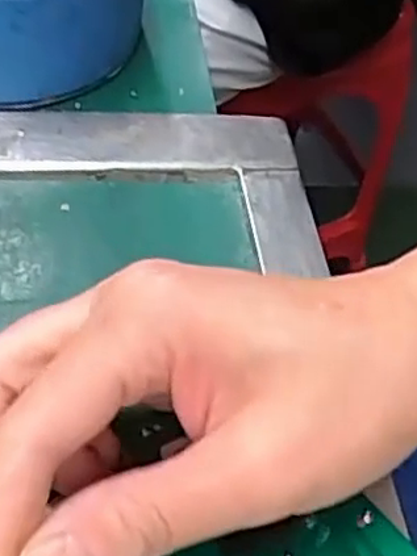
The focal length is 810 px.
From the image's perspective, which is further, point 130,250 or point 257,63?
point 257,63

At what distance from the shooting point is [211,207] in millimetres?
303

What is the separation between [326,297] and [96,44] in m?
0.166

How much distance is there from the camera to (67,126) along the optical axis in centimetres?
31.1

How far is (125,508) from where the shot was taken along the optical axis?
0.574ft

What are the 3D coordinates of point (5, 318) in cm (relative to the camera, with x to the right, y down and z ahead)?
(-6.7, 1.3, 26.4)

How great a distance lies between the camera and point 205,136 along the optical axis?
1.042 ft

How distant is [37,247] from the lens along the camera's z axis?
0.924 feet

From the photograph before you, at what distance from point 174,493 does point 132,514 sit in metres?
0.010

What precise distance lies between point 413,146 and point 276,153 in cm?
124.2

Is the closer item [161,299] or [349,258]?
[161,299]

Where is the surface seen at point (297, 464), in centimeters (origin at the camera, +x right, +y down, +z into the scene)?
(1.9, 4.0, 17.7)

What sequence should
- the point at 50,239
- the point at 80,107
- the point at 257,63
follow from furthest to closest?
the point at 257,63
the point at 80,107
the point at 50,239

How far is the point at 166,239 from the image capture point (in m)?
0.293

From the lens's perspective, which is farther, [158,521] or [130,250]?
[130,250]

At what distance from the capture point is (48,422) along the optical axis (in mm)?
173

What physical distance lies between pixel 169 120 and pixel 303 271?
0.280 ft

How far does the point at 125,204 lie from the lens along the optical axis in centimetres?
29.8

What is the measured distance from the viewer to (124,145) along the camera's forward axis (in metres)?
0.312

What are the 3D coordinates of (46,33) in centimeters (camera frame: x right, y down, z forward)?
(-6.0, -9.1, 29.2)

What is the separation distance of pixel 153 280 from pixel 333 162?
4.265ft

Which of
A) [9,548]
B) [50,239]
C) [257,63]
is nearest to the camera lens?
[9,548]

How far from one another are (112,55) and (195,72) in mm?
39
